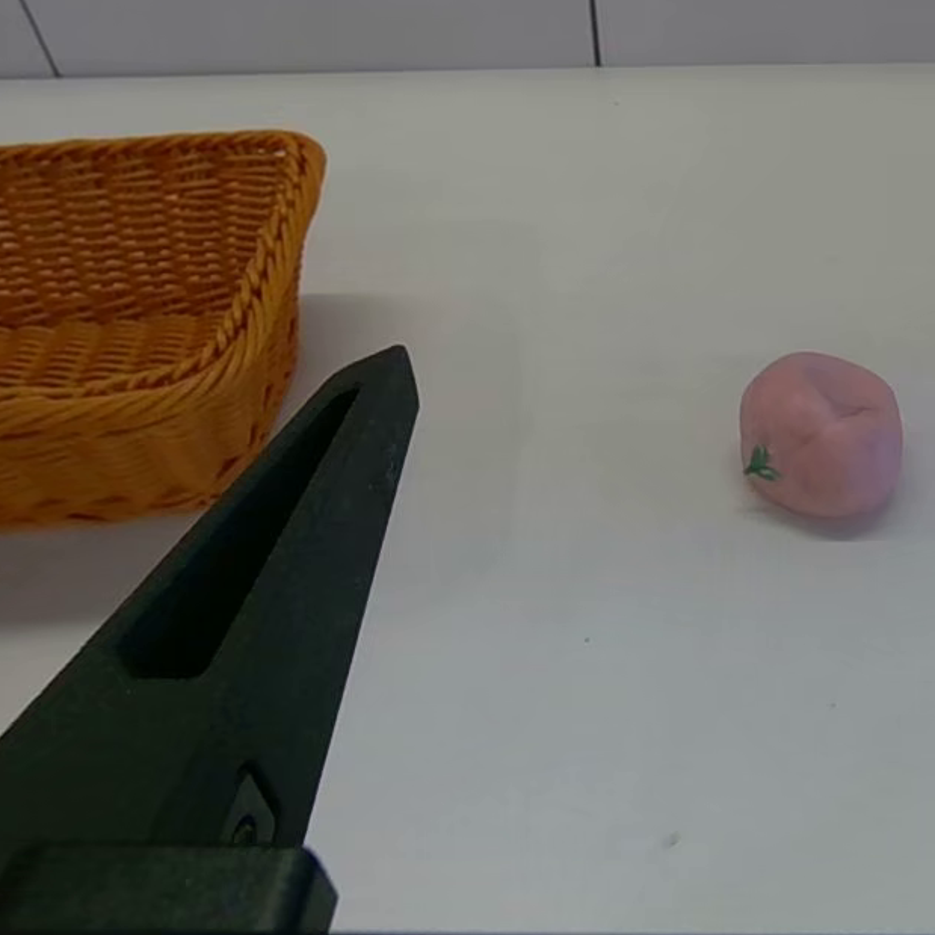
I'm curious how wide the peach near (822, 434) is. It's about 0.060m across.
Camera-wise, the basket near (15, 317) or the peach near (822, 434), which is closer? I'd say the peach.
